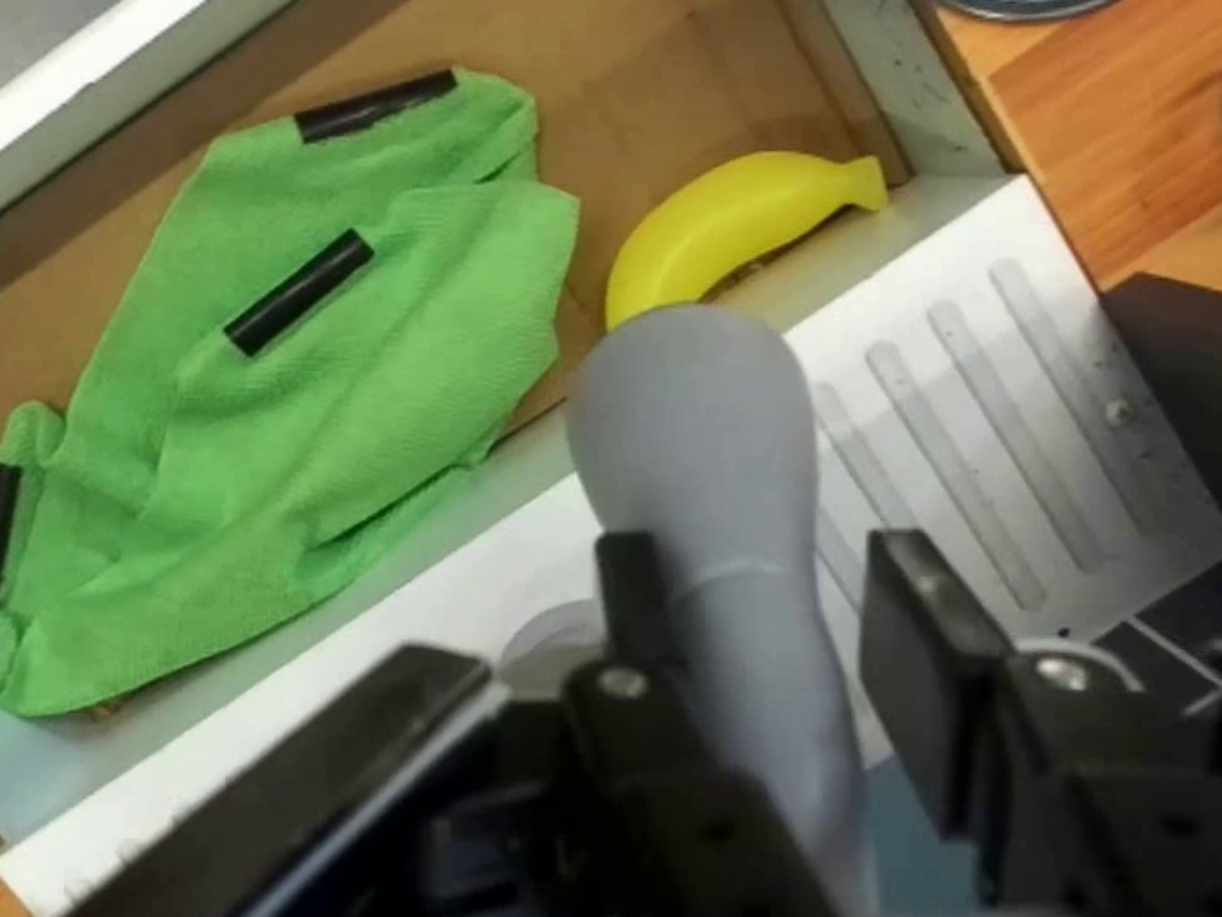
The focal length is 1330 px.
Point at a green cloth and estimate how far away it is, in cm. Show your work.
Position in the image: (340, 382)
Edges: (35, 717), (511, 84)
Apparent size = √((511 - 35)² + (717 - 84)²) = 792 px
Actual size ≈ 25.3 cm
Distance from the camera = focal length · actual size / apparent size = 1330 · 25.3 / 792 = 42.5 cm
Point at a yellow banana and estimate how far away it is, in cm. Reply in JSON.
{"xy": [733, 228], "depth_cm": 41.3}
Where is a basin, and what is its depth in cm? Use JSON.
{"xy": [35, 113], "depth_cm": 34.0}
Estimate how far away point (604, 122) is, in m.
0.421
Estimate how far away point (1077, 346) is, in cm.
34.3
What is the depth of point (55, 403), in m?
0.436
